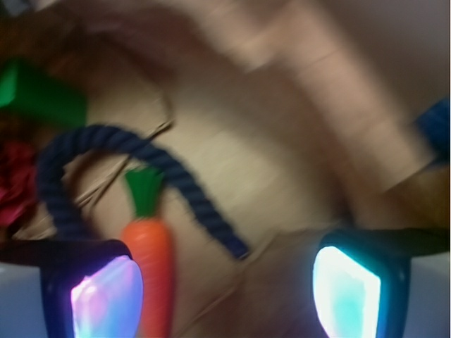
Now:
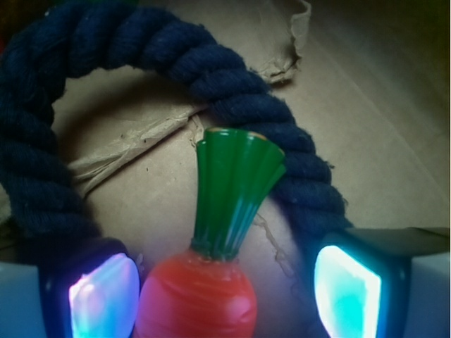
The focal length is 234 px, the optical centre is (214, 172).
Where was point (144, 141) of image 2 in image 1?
[109, 175]
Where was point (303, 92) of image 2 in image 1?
[178, 130]
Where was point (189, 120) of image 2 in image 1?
[127, 160]
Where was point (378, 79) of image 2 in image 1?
[216, 111]
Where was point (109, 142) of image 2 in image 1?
[94, 180]
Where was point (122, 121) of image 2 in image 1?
[97, 169]
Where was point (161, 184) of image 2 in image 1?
[122, 194]
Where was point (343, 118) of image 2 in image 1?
[200, 138]
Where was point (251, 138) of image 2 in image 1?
[139, 171]
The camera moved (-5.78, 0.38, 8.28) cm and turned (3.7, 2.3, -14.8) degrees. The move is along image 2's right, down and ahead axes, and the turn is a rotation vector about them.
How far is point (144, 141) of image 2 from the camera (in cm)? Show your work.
Match in image 1: (109, 175)
Lens distortion: small
With the camera's turn undone = (109, 175) rotated by (-3.7, -2.3, 14.8) degrees = (99, 161)
Parallax in x = 99 - 144 = -45 px
Pixels from centre = 99 - 214 = -115 px
Depth = (focal length × move right - pixels from centre × move ahead) / parallax = (234 × (-5.78) - (-115) × 8.28) / (-45) = (-1352.52 - (-952.2)) / (-45) = -400.32 / (-45) = 8.9 cm
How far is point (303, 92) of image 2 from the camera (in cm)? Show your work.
Match in image 1: (178, 130)
Lens distortion: small
With the camera's turn undone = (178, 130) rotated by (-3.7, -2.3, 14.8) degrees = (179, 136)
Parallax in x = 179 - 303 = -124 px
Pixels from centre = 179 - 214 = -35 px
Depth = (focal length × move right - pixels from centre × move ahead) / parallax = (234 × (-5.78) - (-35) × 8.28) / (-124) = (-1352.52 - (-289.8)) / (-124) = -1062.72 / (-124) = 8.6 cm
